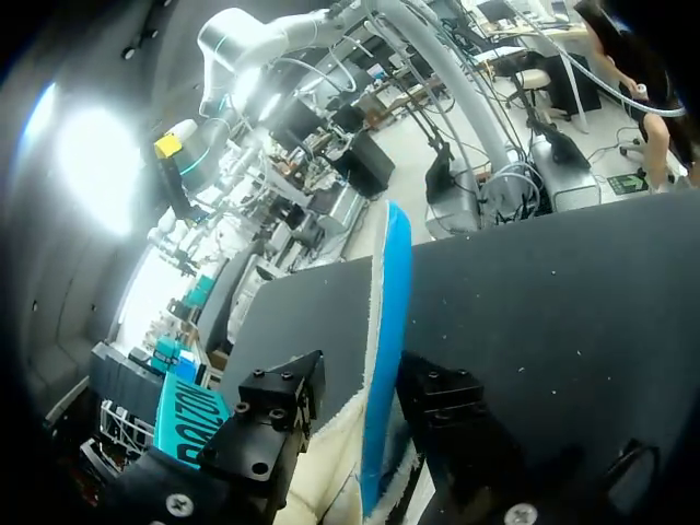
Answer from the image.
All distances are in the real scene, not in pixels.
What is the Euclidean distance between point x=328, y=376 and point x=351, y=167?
approximately 2026 millimeters
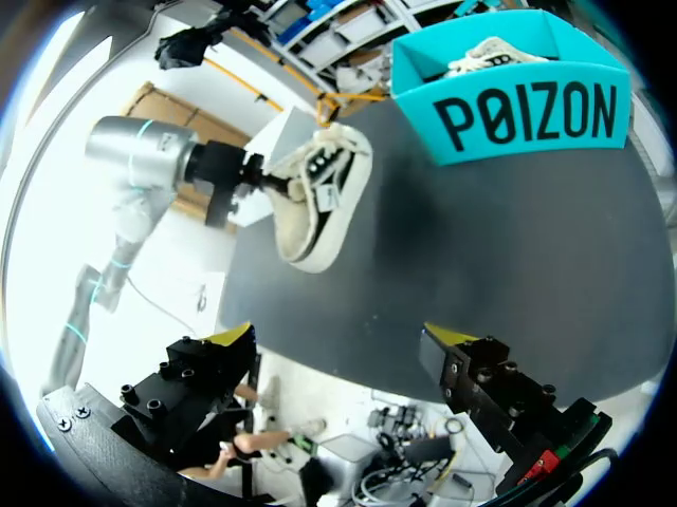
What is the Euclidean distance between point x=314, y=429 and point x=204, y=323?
approximately 959 millimeters
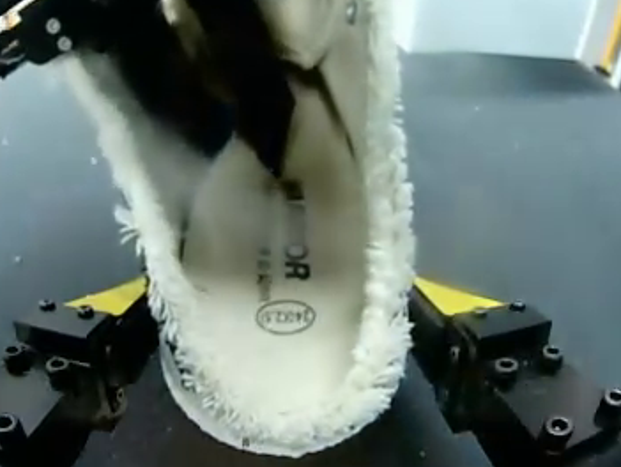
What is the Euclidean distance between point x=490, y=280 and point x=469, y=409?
approximately 89 millimeters
